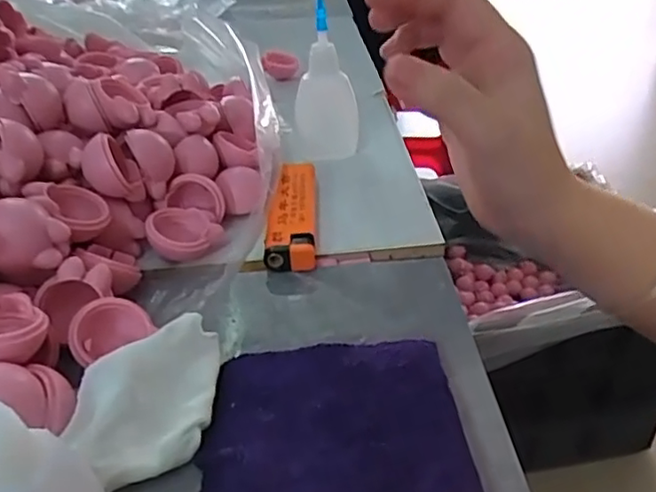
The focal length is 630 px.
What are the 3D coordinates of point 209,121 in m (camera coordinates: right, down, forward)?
(-0.060, -0.064, 0.326)

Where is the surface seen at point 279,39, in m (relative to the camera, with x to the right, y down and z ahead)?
(-0.051, -0.217, 0.667)

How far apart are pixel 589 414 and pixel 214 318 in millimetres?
934

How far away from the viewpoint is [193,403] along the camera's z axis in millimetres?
214

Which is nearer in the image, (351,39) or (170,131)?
(170,131)

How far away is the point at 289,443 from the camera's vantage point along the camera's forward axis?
0.203m

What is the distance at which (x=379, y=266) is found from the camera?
0.968 ft

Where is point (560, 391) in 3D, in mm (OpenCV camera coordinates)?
(378, 236, 1006)

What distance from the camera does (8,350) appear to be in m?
0.205

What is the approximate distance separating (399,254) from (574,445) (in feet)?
2.955

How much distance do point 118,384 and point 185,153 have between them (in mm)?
140

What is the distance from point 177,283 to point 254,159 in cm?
8.5

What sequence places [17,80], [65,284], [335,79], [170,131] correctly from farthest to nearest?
[335,79] > [170,131] > [17,80] > [65,284]

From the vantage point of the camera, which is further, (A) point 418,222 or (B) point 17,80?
(A) point 418,222

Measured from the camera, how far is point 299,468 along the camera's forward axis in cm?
19.5

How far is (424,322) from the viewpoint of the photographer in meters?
0.259

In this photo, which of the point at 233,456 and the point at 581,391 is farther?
the point at 581,391

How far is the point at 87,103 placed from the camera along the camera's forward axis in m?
0.305

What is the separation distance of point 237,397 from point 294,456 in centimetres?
3.4

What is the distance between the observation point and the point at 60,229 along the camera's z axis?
9.90 inches

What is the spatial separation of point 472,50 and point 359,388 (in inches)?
6.33

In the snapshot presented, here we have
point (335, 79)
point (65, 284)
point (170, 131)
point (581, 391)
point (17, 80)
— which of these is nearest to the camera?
point (65, 284)

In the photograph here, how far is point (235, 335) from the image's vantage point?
0.850ft
